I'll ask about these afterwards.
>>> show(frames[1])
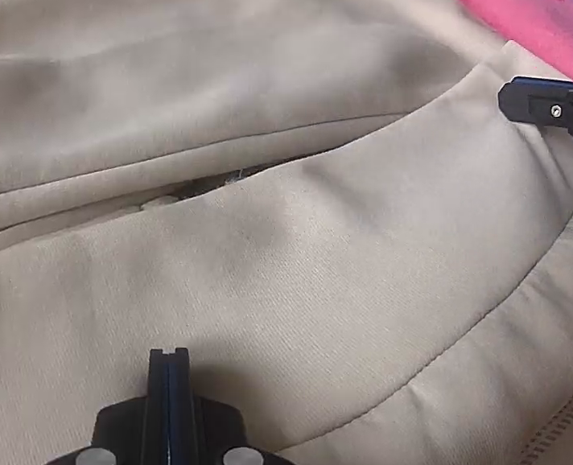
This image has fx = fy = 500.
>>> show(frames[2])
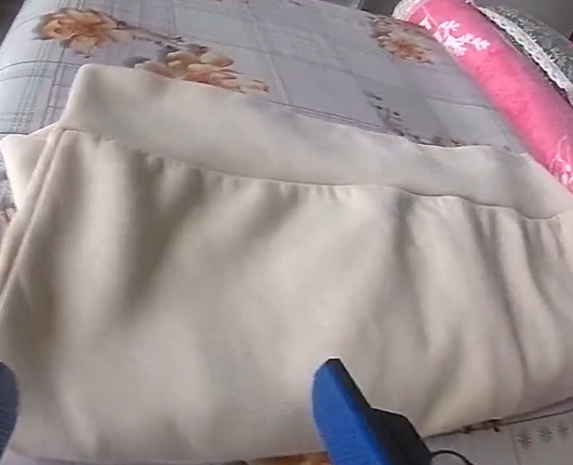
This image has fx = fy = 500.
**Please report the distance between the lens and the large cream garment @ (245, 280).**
245 mm

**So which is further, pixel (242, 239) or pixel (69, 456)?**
Pixel (242, 239)

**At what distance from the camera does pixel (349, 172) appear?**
327 mm

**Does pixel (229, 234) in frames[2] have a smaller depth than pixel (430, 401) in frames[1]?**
No

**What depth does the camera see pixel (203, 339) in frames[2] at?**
211 mm

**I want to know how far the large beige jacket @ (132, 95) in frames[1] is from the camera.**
187 mm

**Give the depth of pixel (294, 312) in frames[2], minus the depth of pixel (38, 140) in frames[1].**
83 mm

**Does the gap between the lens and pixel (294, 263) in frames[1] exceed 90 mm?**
Yes

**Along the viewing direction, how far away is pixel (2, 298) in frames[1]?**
117 mm

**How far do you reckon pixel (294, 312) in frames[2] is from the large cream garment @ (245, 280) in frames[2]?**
30 mm

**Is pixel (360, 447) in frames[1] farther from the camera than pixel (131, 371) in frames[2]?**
No

